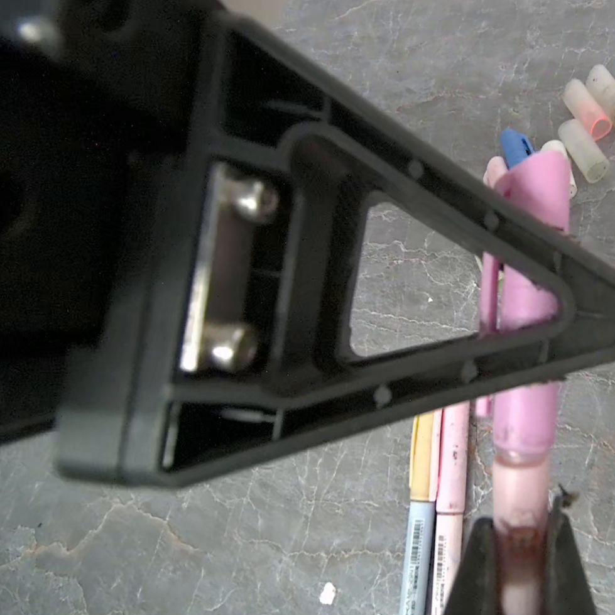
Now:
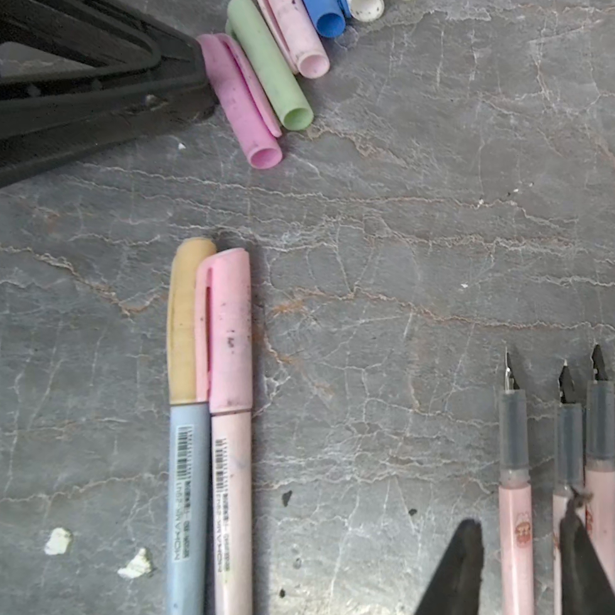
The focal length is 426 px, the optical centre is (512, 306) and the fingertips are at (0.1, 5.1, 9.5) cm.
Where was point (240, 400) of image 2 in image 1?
[458, 504]
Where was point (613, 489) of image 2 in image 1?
out of view
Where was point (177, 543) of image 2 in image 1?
out of view
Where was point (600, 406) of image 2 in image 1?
out of view
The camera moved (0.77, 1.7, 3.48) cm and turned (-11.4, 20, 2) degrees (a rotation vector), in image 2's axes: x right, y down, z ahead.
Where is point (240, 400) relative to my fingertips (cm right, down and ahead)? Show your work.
Match in image 1: (458, 504)
Lens distortion: small
Without the rotation = (458, 504) rotated by (11.4, -20, -2) degrees = (309, 427)
Disparity in x = 309 − 240 = 69 px
Pixels from centre = 309 − 512 = -203 px
Depth = (focal length × move right − pixels from centre × move ahead) ÷ disparity = (426 × 0.77 − (-203) × 3.48) ÷ 69 = (328.02 − (-706.44)) ÷ 69 = 1034.46 ÷ 69 = 15.0 cm
Right of the camera ≈ -9.6 cm
Down from the camera ≈ 3.1 cm
From the fingertips = (right, down, depth) − fingertips = (-9.6, 3.1, 15.0) − (0.1, 5.1, 9.5) = (-9.7, -2.0, 5.5) cm
If I closed now, would that point be between the fingertips? no
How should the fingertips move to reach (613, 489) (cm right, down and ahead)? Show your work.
Match in image 1: out of view, so can't triangulate
Estimated depth ≈ 15.6 cm
Right of the camera ≈ 3.7 cm
Down from the camera ≈ 6.3 cm
From the fingertips = (right, down, depth) − fingertips = (3.7, 6.3, 15.6) − (0.1, 5.1, 9.5) = (3.6, 1.2, 6.1) cm
If I closed now, would that point be between the fingertips? no
